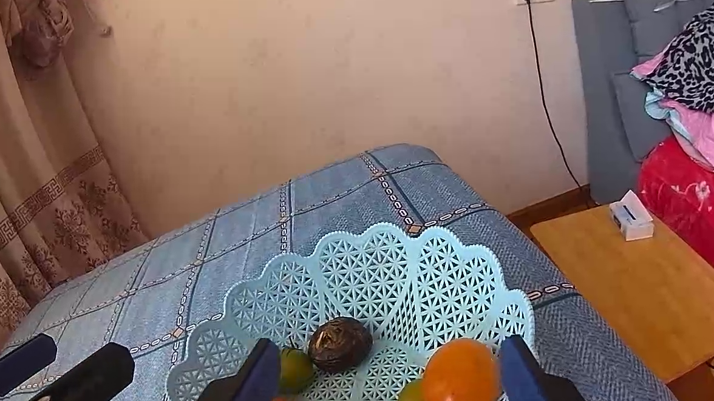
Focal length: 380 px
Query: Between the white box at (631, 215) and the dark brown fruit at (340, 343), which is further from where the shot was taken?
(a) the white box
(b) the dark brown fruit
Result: (a)
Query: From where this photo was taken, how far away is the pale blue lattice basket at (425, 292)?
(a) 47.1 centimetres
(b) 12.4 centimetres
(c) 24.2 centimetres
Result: (c)
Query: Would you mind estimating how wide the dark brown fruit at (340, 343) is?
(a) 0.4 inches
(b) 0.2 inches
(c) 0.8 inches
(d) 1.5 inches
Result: (d)
